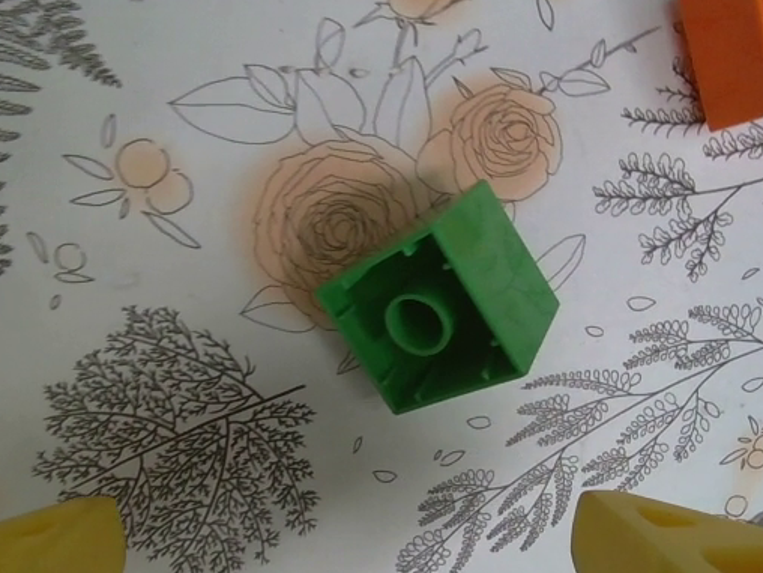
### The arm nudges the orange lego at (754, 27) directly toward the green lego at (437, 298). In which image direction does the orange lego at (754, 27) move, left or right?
left

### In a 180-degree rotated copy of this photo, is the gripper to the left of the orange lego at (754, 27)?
no

